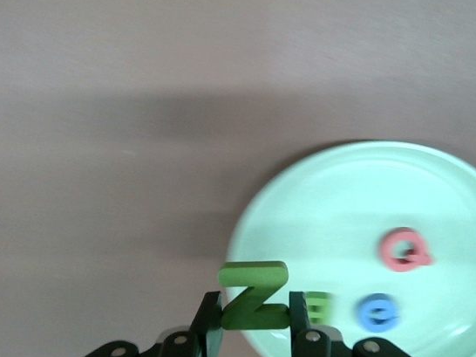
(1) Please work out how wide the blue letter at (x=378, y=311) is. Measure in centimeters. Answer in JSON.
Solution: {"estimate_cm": 3.1}
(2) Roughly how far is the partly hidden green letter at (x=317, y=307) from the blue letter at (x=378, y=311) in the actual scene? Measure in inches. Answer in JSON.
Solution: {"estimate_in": 1.8}
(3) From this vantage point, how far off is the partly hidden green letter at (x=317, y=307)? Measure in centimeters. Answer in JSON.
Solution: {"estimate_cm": 26.1}
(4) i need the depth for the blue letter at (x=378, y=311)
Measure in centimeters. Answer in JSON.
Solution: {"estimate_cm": 25.6}
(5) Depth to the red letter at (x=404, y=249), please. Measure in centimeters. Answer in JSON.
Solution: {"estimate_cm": 24.5}
